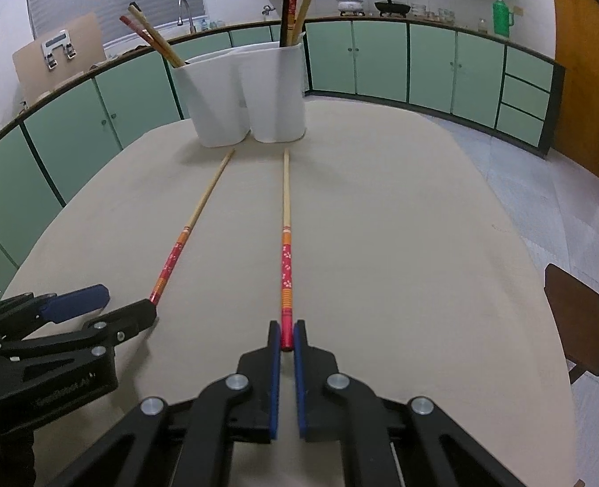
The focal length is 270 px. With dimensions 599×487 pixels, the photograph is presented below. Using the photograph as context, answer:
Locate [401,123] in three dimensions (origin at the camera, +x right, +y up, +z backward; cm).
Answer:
(14.7, 17.3, -34.3)

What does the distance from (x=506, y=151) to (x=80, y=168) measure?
2602 mm

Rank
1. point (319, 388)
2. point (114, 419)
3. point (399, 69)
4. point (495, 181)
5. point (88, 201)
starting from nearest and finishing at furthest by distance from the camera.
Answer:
1. point (319, 388)
2. point (114, 419)
3. point (88, 201)
4. point (495, 181)
5. point (399, 69)

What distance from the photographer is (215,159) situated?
308 millimetres

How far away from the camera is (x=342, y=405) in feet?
0.228

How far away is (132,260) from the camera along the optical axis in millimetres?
199

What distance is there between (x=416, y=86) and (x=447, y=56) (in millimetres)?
382

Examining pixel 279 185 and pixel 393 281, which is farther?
pixel 279 185

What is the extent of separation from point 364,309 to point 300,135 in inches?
9.70

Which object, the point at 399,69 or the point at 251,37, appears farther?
the point at 399,69

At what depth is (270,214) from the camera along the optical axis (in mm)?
220

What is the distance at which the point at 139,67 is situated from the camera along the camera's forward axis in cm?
107.2

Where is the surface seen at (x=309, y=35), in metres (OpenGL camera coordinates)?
(0.112, 1.857, -1.903)

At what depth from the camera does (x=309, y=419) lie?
6.5cm

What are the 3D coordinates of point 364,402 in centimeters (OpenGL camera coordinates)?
(1.9, -4.5, -6.6)

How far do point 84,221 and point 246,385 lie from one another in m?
0.323

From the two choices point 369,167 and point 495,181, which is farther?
point 495,181

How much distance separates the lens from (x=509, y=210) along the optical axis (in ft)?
3.149

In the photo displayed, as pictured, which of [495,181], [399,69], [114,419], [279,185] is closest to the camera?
[114,419]

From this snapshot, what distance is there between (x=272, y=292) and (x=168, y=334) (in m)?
0.072

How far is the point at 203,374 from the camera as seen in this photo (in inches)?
5.07

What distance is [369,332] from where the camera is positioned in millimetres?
140

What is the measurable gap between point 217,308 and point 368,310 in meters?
0.091
